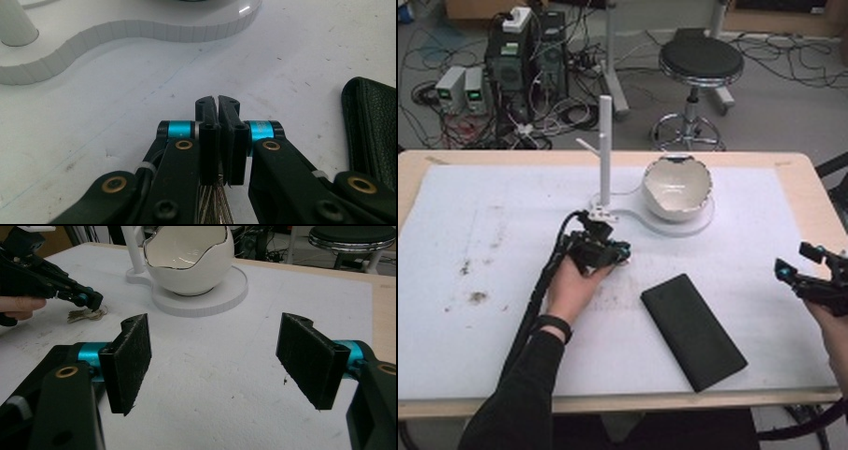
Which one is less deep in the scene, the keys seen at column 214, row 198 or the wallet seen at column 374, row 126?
The keys
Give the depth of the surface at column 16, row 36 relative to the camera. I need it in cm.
12.0 cm
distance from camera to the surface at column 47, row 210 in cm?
9.4 cm
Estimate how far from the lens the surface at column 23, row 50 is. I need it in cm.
12.2 cm
